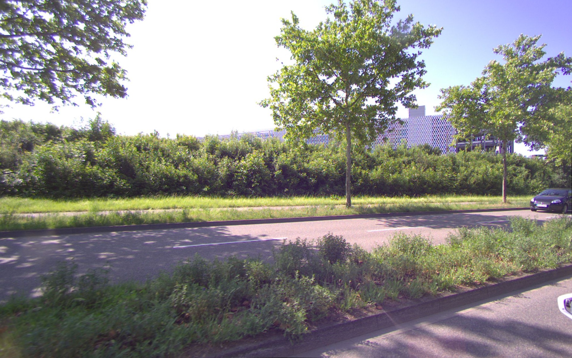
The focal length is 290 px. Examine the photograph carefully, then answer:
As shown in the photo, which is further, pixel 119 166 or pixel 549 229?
pixel 119 166

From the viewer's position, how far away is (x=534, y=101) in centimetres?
2034

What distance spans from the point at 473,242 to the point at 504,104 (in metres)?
17.4

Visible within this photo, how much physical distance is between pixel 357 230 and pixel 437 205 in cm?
951

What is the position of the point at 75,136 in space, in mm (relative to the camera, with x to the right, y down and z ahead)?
(-16911, -3408, 23281)

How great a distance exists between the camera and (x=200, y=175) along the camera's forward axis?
2348 centimetres

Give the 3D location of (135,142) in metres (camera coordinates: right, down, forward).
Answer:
(-12.68, -3.07, 24.41)

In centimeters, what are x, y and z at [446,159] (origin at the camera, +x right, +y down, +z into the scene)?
(2171, -283, 4016)

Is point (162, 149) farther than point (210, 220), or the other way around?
point (162, 149)

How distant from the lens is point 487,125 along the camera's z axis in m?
21.1

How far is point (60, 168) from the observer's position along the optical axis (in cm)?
1829

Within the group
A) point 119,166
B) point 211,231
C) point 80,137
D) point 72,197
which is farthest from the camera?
point 80,137

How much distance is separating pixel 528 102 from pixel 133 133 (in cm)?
3111

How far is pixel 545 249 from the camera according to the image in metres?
5.54

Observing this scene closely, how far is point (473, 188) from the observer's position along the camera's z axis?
38.2 meters

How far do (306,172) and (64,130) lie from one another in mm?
21046

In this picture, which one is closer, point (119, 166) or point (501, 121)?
point (501, 121)

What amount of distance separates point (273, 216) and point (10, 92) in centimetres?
1093

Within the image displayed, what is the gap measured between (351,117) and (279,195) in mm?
11008

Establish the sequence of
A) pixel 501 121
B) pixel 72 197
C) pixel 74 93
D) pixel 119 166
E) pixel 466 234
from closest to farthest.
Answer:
pixel 466 234 < pixel 74 93 < pixel 72 197 < pixel 501 121 < pixel 119 166

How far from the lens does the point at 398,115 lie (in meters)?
15.7

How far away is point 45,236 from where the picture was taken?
7.46 meters

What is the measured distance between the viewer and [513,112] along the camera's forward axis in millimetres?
18711
